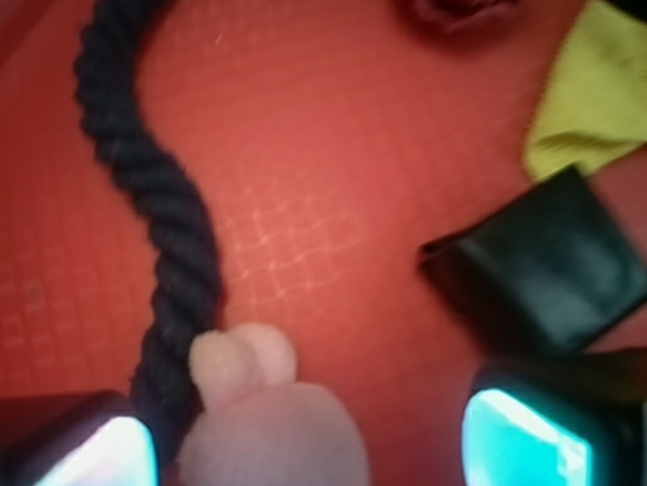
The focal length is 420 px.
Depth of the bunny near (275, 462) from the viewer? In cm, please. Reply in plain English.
8.3 centimetres, roughly.
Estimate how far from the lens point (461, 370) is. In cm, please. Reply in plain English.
About 11.1 centimetres.
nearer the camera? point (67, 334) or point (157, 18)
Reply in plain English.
Looks like point (67, 334).
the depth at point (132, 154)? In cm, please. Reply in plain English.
The camera is 11.0 centimetres from point (132, 154).
